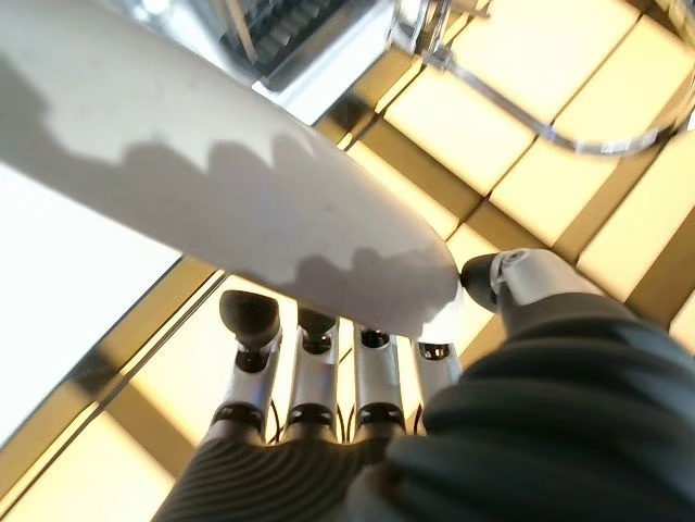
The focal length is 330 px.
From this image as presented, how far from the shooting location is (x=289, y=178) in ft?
0.216

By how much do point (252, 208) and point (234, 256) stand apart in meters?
0.010

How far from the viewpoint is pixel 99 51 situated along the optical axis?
53 mm

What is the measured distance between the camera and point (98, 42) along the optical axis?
0.053m

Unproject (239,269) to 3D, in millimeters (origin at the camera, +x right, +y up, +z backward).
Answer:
(-20, -1, -68)

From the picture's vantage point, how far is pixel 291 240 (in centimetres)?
6.9

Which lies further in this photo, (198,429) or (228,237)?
(198,429)

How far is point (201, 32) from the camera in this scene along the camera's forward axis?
352mm

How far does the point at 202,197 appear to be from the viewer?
61 millimetres

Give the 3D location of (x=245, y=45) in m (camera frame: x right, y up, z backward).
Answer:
(-0.098, 0.232, -0.352)

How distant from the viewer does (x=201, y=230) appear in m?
0.062

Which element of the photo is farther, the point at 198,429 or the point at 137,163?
the point at 198,429

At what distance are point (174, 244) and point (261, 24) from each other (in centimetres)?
38.7

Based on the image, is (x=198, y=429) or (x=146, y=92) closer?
(x=146, y=92)

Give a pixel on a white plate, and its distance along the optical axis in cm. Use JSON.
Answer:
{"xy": [206, 196], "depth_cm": 6.1}

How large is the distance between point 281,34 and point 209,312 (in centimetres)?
35.4

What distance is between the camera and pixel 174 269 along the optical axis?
18.40 inches
